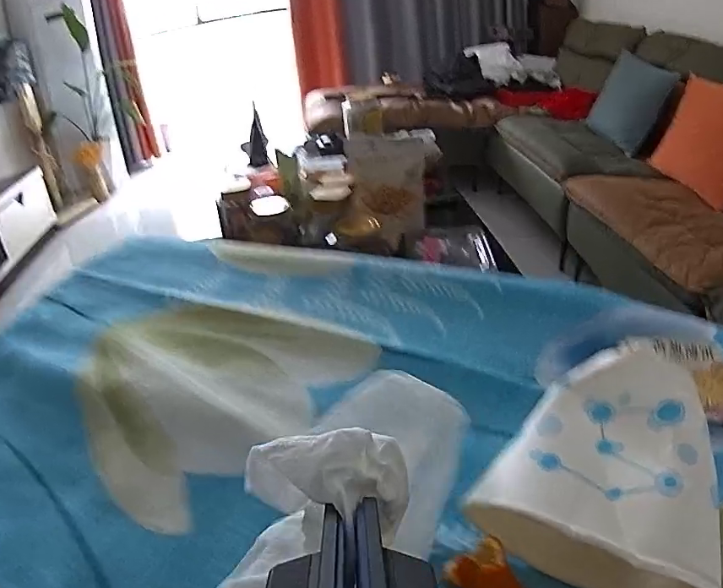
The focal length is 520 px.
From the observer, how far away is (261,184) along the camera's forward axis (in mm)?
1221

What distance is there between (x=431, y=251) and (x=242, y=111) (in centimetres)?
321.0

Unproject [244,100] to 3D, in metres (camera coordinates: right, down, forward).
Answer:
(-0.863, -1.501, 3.713)

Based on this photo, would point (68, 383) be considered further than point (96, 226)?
No

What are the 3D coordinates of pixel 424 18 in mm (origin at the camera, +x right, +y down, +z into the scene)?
(447, -1986, 3310)

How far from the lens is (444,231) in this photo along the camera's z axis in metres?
1.115

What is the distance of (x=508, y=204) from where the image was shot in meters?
2.188

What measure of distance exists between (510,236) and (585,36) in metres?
1.498

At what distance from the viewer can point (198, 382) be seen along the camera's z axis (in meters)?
0.241

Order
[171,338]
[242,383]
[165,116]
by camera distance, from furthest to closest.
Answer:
[165,116]
[171,338]
[242,383]

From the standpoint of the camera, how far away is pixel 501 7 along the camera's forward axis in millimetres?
3259

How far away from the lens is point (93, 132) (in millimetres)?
2996

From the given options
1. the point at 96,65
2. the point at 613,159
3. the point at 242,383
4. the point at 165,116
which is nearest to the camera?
the point at 242,383

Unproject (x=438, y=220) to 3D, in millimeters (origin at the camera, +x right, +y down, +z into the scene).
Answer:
(176, -171, 1181)

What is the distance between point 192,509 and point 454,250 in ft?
2.930

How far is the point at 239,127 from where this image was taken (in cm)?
381.4

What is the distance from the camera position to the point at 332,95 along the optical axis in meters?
2.813

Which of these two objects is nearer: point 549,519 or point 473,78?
point 549,519

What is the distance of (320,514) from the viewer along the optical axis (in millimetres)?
114

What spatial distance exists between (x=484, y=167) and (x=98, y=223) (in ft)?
6.988

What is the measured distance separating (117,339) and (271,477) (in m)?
0.195

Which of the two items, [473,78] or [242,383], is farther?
[473,78]

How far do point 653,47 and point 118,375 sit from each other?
249.3 centimetres
